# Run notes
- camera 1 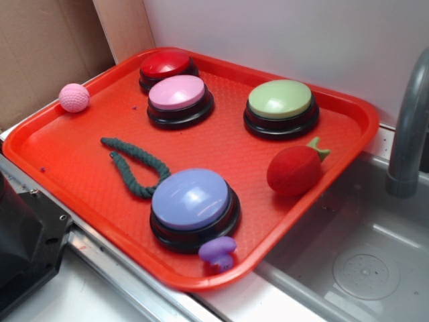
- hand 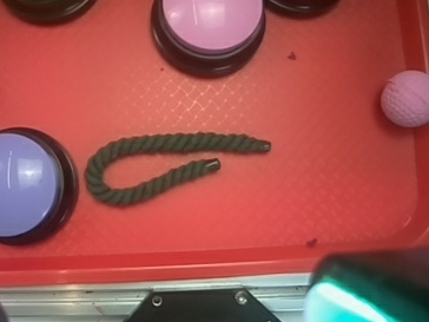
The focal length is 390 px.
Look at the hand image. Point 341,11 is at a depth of 334 mm.
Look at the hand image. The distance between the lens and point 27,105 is 291 mm.
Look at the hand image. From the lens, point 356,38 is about 333 mm away.
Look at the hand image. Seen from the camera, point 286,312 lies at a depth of 300 mm.
